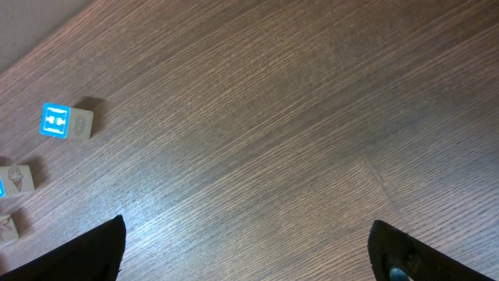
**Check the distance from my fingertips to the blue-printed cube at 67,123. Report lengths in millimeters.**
230

